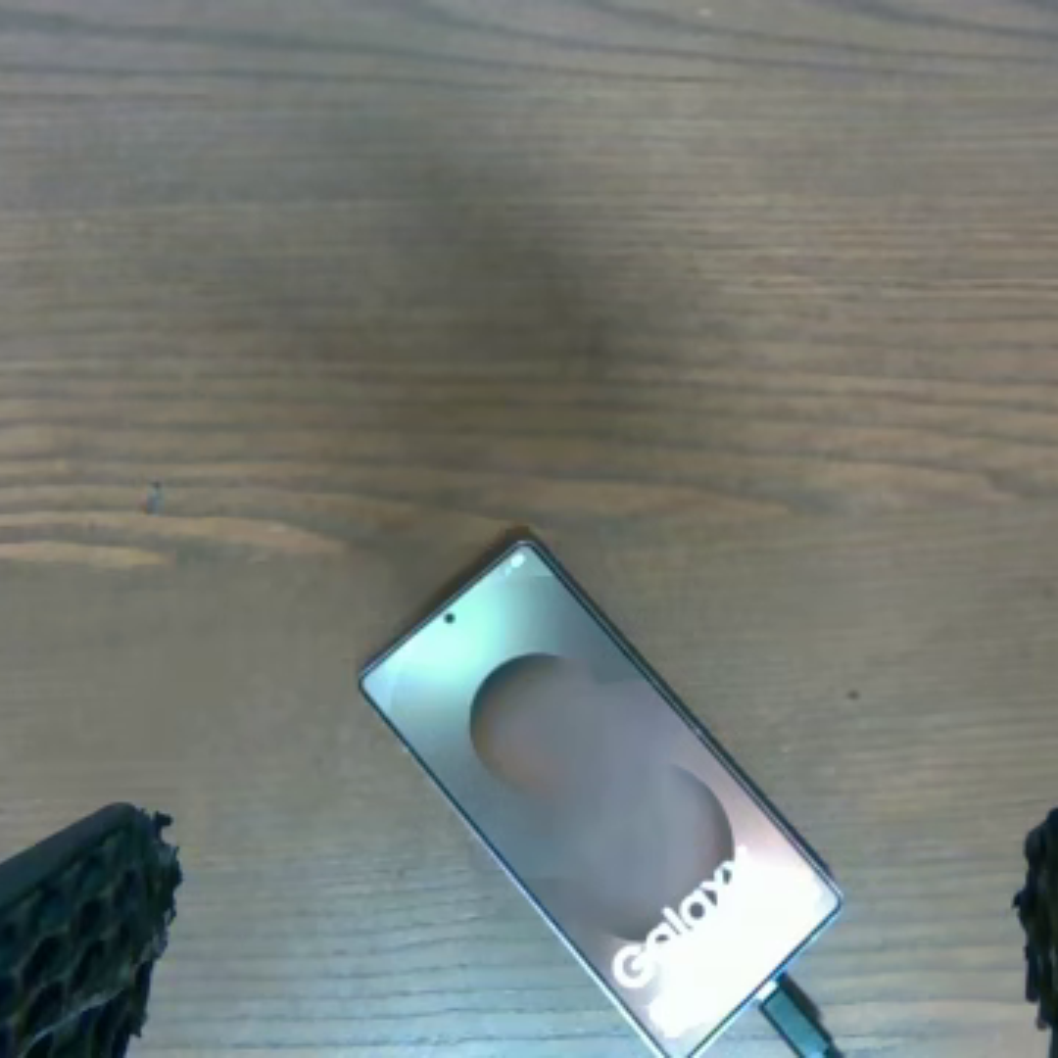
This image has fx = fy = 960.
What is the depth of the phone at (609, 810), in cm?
30.9
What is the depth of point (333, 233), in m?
0.37
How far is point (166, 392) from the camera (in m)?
0.35
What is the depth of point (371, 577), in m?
0.33
